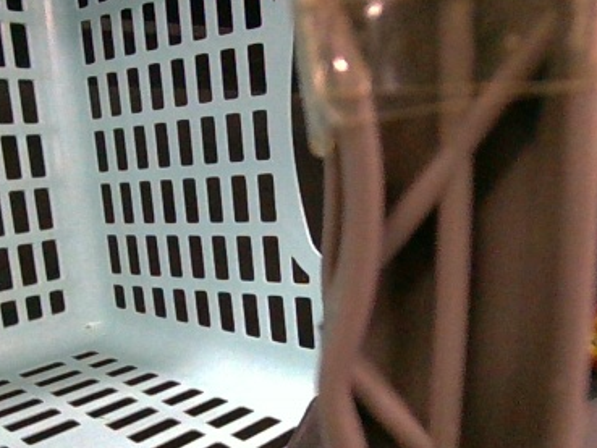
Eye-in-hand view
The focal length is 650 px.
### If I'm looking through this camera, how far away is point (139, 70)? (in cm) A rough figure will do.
32

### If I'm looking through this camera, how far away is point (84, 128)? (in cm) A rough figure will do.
35

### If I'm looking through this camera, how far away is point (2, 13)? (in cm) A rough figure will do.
32

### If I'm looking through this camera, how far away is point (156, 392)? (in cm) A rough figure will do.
30

